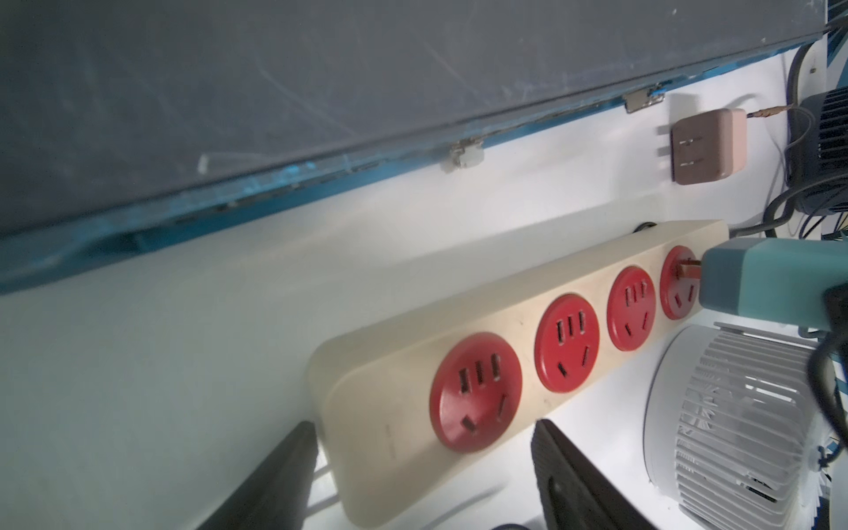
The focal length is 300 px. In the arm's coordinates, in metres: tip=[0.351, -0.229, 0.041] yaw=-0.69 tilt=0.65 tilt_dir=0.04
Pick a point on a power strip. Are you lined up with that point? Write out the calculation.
Power strip: at (390, 376)
Where the gripper would land if it went straight down: (423, 431)
Offset right in the picture ~ -0.013 m
Offset up in the picture ~ 0.020 m
Picture right, in the arm's axes = (cos(yaw), sin(yaw)) = (cos(-0.69), sin(-0.69)) = (0.771, -0.637)
Picture up, in the arm's axes = (-sin(yaw), cos(yaw)) = (0.637, 0.771)
Move = offset right * picture right + offset up * picture up = -0.013 * (0.771, -0.637) + 0.020 * (0.637, 0.771) = (0.003, 0.024) m
Target = tip + move = (0.351, -0.229) + (0.003, 0.024) = (0.354, -0.205) m
Distance to move = sqrt(0.003**2 + 0.024**2) = 0.024 m
Lined up (within 0.02 m)? 0.024 >= 0.02, so no
